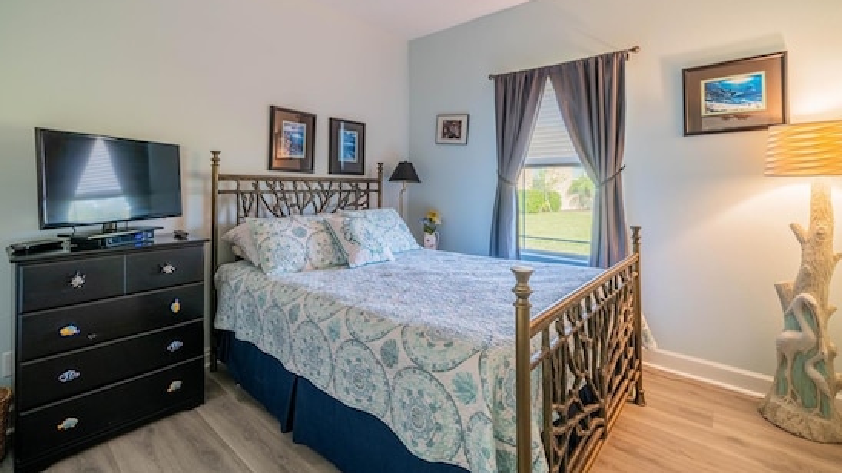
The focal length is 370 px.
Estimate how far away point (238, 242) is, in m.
2.510
